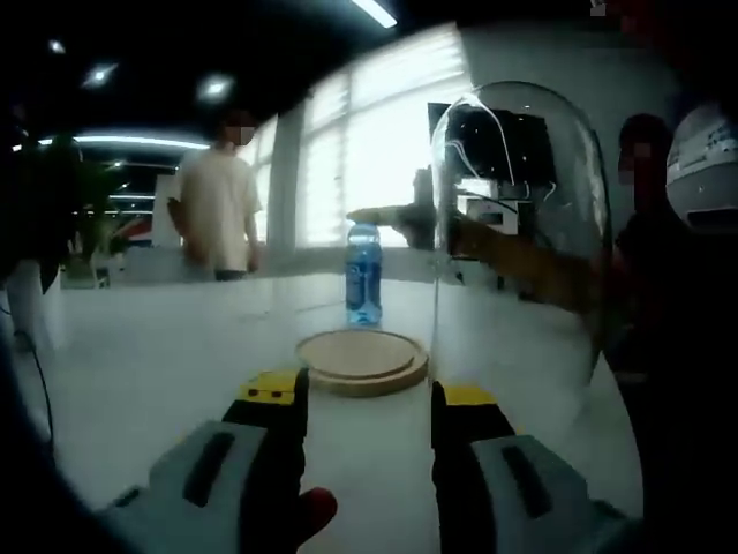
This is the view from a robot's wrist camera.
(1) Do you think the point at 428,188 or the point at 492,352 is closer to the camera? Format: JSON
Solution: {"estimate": "point at 492,352"}
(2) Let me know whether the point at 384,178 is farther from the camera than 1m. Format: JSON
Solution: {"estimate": true}
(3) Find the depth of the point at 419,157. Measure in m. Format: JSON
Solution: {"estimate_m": 1.53}
